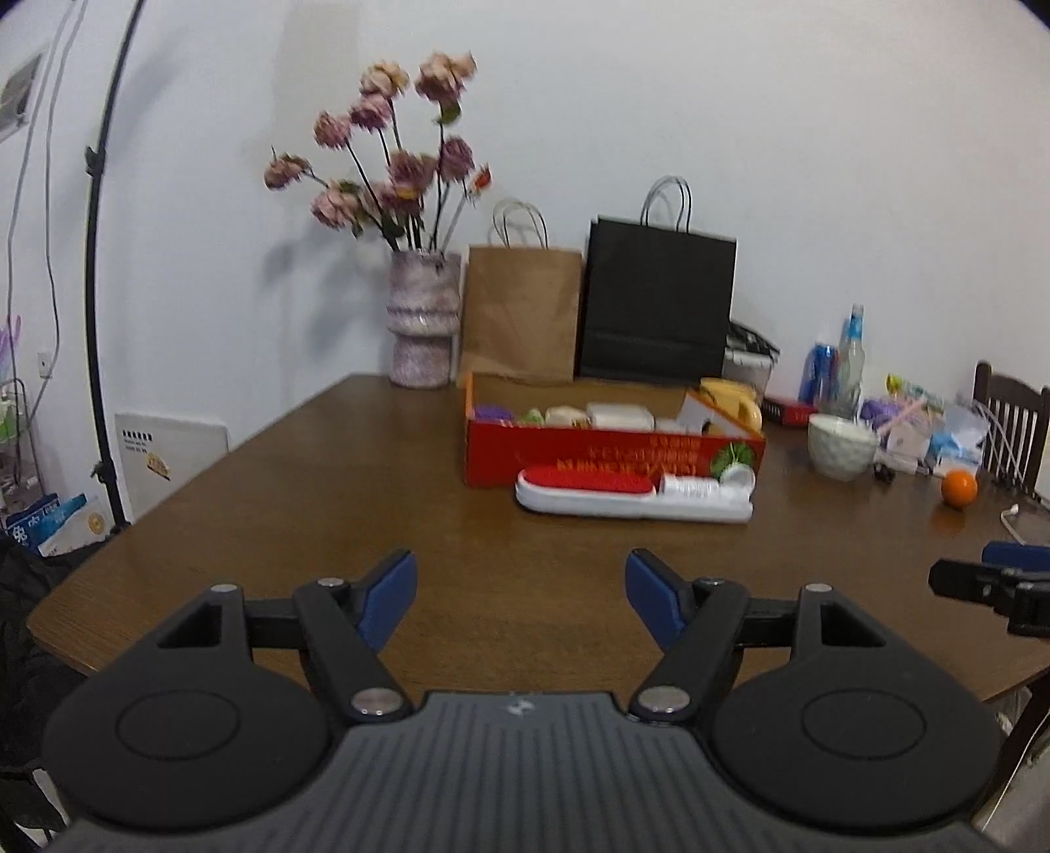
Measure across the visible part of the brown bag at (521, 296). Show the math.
Real span ≈ 20.5 cm
Opposite edges: (465, 292), (578, 301)
Span in the image = √((578 - 465)² + (301 - 292)²) = 113 px
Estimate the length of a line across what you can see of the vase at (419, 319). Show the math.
Real span ≈ 12.3 cm
Opposite edges: (388, 319), (459, 320)
Span in the image = √((459 - 388)² + (320 - 319)²) = 71 px
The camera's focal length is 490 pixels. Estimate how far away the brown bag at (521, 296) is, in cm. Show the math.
Depth = focal length · real span / span in the image = 490 · 20.5 / 113 = 88.9 cm
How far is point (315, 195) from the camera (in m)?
0.838
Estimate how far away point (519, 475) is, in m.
0.453
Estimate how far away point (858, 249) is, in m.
0.820
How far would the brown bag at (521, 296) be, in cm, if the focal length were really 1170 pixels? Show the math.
Depth = focal length · real span / span in the image = 1170 · 20.5 / 113 = 212.3 cm
